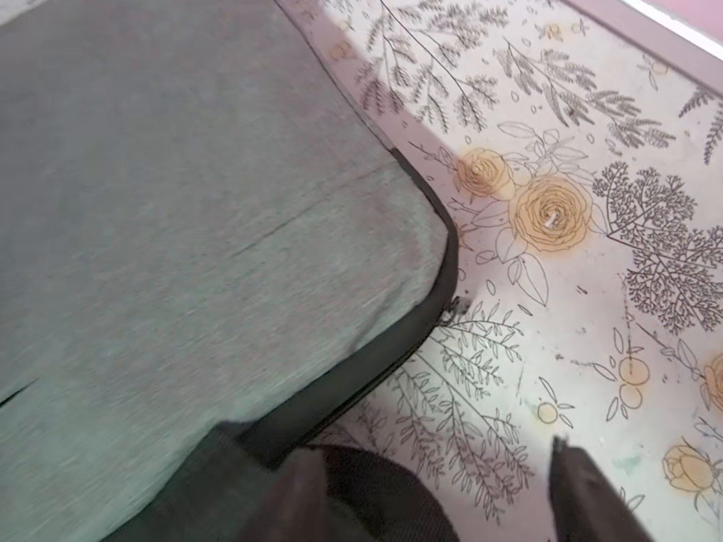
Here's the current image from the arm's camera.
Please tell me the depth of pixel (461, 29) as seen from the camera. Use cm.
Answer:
Roughly 27.1 cm.
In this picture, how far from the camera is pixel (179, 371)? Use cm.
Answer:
Roughly 20.0 cm.
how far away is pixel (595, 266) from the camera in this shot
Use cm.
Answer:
Roughly 21.5 cm.
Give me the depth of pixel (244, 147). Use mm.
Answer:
Roughly 230 mm.
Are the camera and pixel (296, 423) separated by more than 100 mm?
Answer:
Yep.
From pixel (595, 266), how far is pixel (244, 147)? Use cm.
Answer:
Roughly 17.6 cm.
